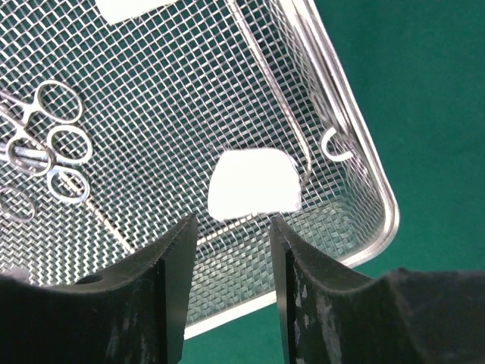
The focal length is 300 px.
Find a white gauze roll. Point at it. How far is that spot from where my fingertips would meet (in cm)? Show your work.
Where the fingertips would meet: at (233, 223), depth ≈ 14.9 cm
White gauze roll: at (254, 186), depth ≈ 20.3 cm
Forward = object depth - fingertip depth = 20.3 - 14.9 = 5.4 cm
Right of the fingertips ≈ 1.2 cm
Down from the fingertips ≈ -1.8 cm
Total distance = sqrt(forward^2 + right^2 + down^2) = sqrt(5.4^2 + 1.2^2 + (-1.8)^2) = 5.8 cm
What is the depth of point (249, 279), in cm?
18.9
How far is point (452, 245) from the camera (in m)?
0.244
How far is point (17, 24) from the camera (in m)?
0.166
